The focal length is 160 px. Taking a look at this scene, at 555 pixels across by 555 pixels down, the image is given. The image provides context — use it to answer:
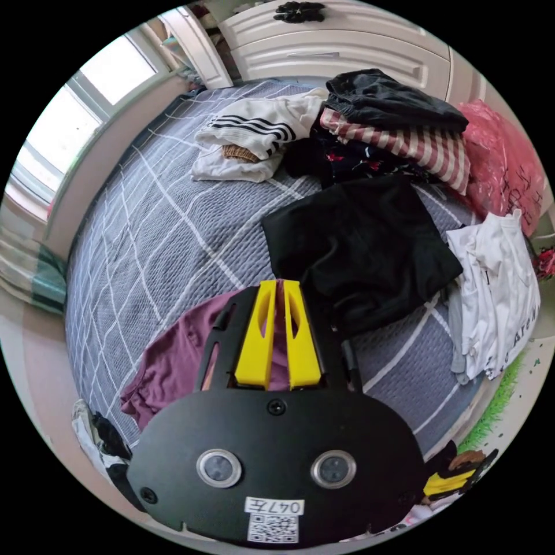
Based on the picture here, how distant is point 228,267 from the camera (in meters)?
0.263

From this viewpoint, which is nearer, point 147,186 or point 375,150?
point 375,150

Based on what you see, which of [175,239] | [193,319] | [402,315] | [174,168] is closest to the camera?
[402,315]

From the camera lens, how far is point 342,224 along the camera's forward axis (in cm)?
20.4

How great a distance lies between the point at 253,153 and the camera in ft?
0.825

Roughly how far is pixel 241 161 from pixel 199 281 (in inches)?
10.15

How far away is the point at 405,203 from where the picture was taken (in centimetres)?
18.8

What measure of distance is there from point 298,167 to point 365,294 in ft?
0.850

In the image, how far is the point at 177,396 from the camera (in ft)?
0.768

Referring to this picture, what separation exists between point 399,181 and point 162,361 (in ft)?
1.763

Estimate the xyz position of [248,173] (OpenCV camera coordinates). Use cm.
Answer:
(-6.3, -22.0, 28.2)

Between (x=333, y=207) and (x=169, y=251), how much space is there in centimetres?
33.8

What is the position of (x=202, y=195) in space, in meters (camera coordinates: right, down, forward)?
(-0.175, -0.193, 0.310)

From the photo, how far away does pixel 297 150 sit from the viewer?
0.820 ft

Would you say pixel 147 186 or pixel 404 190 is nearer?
pixel 404 190

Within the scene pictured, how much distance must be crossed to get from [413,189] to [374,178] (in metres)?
0.071

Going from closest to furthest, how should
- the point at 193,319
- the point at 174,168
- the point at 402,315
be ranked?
1. the point at 402,315
2. the point at 193,319
3. the point at 174,168

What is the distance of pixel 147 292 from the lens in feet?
0.999

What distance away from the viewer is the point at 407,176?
18.5 cm

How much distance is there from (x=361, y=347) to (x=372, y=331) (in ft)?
0.088

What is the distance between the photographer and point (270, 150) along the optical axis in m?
0.230

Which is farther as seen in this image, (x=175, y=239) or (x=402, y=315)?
(x=175, y=239)

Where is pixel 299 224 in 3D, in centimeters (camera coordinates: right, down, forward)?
(2.6, -7.8, 21.2)
